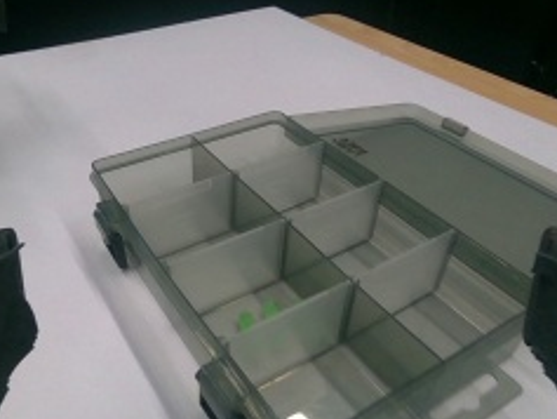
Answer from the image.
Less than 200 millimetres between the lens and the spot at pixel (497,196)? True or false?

False

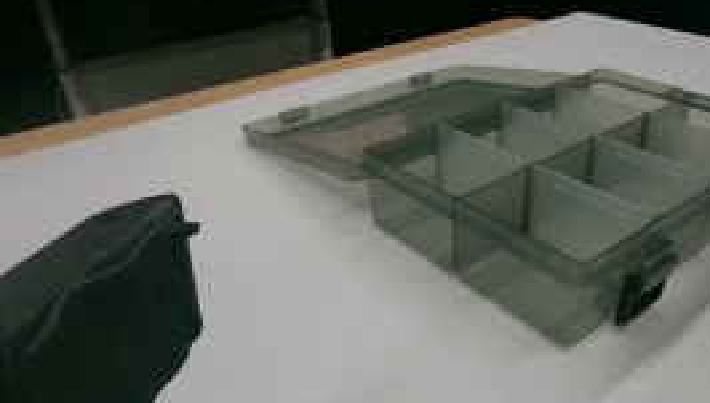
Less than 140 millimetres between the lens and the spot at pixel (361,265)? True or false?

False

